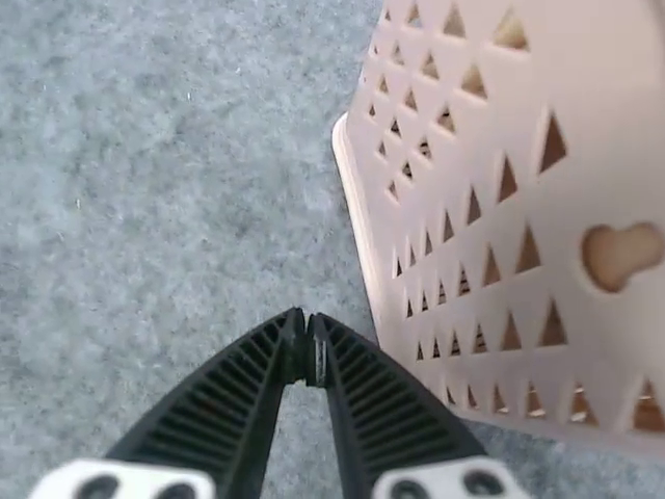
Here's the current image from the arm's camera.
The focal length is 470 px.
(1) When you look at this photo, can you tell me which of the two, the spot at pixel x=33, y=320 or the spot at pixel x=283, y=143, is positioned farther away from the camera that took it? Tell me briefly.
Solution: The spot at pixel x=283, y=143 sits farther back.
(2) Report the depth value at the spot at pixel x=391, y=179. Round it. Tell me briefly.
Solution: It's about 7in away.
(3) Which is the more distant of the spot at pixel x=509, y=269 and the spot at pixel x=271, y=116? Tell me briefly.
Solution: The spot at pixel x=271, y=116 is further.
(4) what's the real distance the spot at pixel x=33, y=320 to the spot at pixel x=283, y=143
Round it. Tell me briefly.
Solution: approx 5in
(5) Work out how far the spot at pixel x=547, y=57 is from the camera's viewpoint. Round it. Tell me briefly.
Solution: I'd say 3in.
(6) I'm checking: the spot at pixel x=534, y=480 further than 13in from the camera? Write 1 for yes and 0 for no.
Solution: 0
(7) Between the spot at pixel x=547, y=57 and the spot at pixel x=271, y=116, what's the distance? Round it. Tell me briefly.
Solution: Close to 6in.
